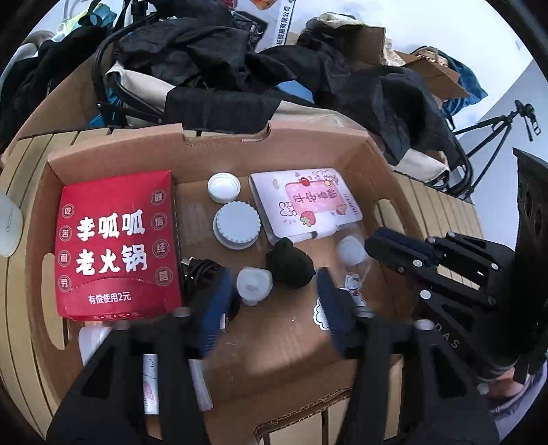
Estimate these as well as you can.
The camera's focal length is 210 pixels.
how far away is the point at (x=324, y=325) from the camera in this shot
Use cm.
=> 16.7 centimeters
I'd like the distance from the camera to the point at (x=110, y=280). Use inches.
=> 4.0 inches
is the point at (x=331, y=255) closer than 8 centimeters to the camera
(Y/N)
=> N
